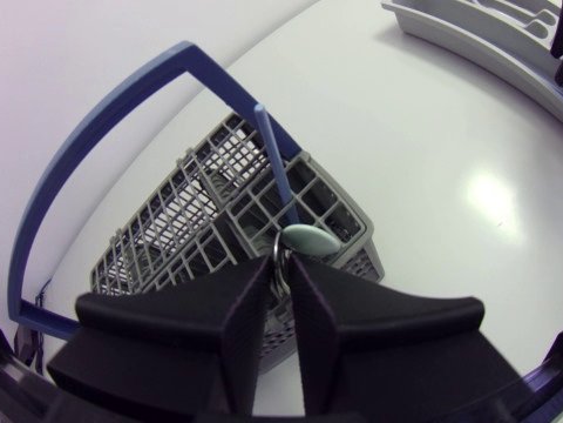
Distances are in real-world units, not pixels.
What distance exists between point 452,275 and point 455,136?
0.142m

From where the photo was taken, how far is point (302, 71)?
374 millimetres

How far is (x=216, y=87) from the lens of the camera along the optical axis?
100mm

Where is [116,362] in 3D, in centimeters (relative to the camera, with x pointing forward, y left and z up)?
(3.3, 2.7, -2.6)

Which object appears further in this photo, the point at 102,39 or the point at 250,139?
the point at 102,39

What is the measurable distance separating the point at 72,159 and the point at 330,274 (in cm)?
10.7

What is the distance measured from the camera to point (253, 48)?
1.558 feet

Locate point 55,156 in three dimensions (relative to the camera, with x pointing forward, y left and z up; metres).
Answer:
(0.083, 0.098, 0.021)

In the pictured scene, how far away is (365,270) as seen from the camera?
0.161m

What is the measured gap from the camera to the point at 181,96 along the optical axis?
496 millimetres

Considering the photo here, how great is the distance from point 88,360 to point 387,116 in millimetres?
316

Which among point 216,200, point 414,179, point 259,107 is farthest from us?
point 414,179

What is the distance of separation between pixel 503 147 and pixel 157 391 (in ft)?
1.008

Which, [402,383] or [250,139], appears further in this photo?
[250,139]

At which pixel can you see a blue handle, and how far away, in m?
(83, 140), 0.081 m

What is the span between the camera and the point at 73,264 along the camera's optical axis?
48.8 centimetres

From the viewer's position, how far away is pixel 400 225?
0.735ft

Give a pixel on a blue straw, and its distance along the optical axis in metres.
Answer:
[276,158], 0.107 metres

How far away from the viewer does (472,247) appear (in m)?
0.185
